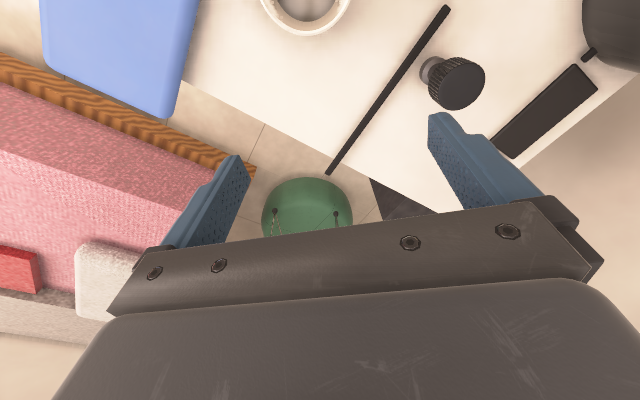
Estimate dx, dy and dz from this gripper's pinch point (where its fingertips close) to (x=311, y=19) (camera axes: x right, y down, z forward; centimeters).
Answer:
(-1.7, -19.2, 15.6)

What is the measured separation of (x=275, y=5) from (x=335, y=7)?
0.213 feet

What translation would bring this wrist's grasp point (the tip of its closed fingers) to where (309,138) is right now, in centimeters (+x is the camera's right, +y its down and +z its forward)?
(-2.4, -7.2, 26.2)

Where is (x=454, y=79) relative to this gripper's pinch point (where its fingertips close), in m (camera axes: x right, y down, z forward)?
(0.144, -0.105, 0.128)

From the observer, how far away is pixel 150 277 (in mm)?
71

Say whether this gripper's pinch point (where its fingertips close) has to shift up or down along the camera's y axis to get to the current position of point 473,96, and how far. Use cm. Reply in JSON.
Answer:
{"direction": "up", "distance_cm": 9.1}

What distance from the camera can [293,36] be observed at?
32.1 centimetres

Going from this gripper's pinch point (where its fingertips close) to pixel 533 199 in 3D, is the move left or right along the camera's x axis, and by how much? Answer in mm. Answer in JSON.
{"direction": "right", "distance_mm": 57}

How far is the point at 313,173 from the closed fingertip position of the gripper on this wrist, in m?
1.239

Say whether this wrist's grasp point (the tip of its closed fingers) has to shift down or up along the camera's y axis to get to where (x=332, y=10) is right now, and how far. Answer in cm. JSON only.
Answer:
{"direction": "up", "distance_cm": 18.2}

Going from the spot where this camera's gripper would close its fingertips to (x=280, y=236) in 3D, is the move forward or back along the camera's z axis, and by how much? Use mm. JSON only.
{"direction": "back", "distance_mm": 79}

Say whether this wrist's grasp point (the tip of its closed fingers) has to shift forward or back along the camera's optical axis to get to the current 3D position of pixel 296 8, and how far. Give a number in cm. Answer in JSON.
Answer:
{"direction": "forward", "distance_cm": 14.8}

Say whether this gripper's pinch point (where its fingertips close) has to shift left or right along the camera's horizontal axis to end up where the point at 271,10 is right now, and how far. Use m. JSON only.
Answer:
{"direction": "left", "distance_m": 0.052}

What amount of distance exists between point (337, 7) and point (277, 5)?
71 millimetres

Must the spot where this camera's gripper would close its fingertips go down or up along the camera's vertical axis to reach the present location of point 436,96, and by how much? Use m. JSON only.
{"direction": "up", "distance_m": 0.093}

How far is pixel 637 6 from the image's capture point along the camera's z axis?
0.258 metres

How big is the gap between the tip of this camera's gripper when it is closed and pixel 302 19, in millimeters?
248

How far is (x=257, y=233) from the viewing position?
167.1cm

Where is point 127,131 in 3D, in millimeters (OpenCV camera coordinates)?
(-783, -278, 1009)

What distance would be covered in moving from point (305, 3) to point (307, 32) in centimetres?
8.7
